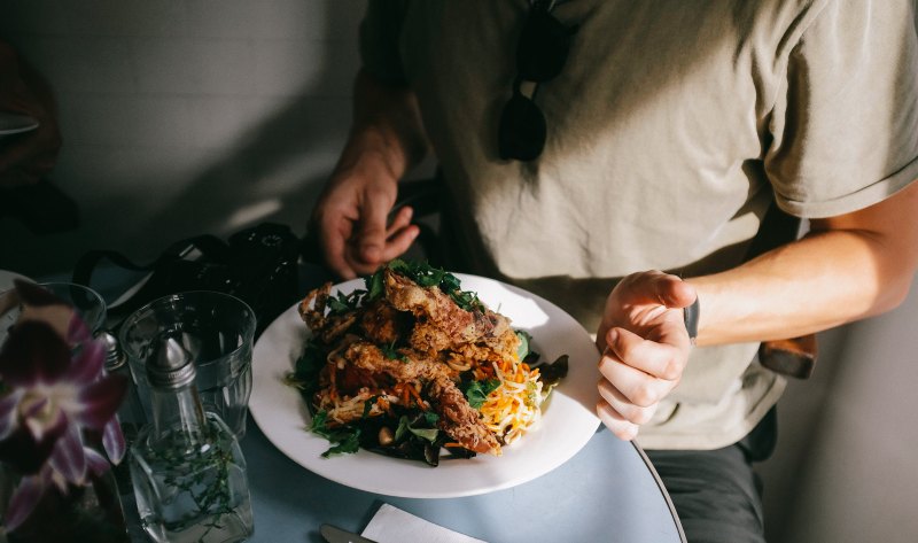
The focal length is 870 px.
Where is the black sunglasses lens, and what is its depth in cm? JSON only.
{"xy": [542, 47], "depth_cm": 76.7}
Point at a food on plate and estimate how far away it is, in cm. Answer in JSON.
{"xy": [418, 367], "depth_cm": 65.8}
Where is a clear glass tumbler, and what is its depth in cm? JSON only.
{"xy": [204, 343], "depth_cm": 66.7}
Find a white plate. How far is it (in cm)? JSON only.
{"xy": [449, 473], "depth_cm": 60.6}
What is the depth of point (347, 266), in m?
0.876
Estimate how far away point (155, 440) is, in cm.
54.5
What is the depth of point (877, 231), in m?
0.775
